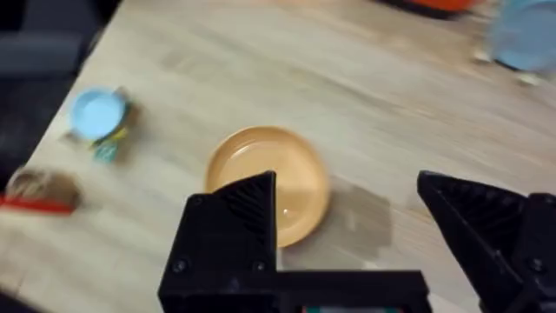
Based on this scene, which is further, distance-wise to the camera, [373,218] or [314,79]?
[314,79]

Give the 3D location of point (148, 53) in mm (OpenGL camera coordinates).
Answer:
(-218, 183, -546)

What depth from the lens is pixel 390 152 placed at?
484 millimetres

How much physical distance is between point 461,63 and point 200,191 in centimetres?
46.5

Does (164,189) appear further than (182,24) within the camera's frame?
No

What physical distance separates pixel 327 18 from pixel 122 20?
0.364m

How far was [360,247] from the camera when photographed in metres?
0.454

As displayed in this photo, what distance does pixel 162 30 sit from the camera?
556 mm

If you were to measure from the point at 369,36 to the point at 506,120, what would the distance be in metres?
0.249

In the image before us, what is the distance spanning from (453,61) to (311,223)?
352mm

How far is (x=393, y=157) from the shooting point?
48.1 centimetres

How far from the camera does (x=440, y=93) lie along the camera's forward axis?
50.3 cm

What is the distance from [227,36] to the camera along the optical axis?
0.547 metres

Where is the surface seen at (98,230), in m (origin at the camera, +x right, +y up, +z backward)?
(-0.267, -0.107, -0.477)

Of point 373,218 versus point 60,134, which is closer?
point 373,218

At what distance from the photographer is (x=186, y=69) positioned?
535mm

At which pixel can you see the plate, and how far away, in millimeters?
(260, 161), 487 millimeters

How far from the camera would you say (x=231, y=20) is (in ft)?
1.821
